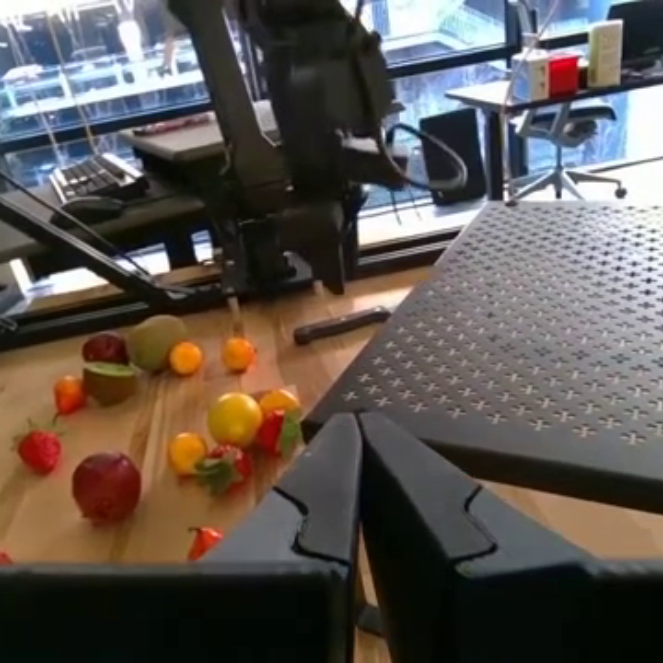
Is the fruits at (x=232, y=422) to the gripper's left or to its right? left
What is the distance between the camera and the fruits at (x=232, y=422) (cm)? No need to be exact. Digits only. 45
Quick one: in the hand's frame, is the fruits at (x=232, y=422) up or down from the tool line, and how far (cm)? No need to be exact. down: 17
